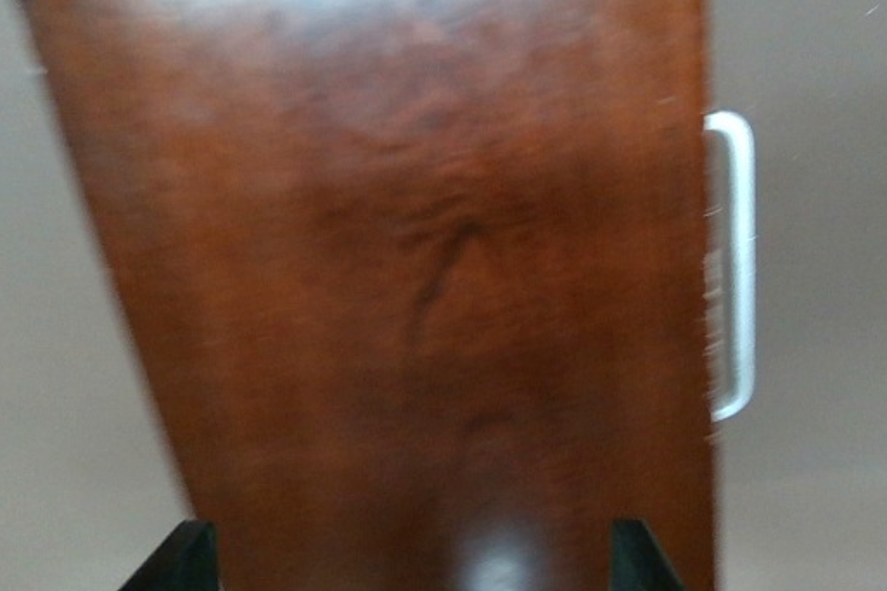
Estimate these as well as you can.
Query: Suppose you drive the end effector forward by 240 mm. Would you still come up short of the handle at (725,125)? (Y/N)
Result: Y
Query: As seen by the hand camera, should the hand move up or down to line up on the handle?
Result: Needs to go up.
Query: Identify whether the handle is left or right of the gripper in the image.
Result: Confirmed: right.
